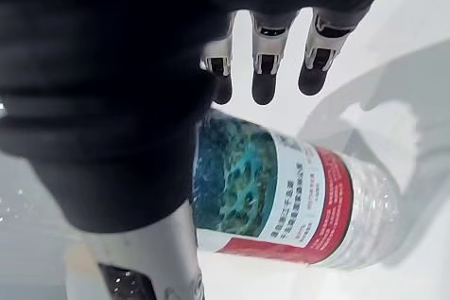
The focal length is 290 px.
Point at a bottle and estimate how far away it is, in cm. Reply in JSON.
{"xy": [277, 197], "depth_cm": 11.6}
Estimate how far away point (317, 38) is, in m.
0.13
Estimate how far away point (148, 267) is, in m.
0.07
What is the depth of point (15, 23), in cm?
4.1
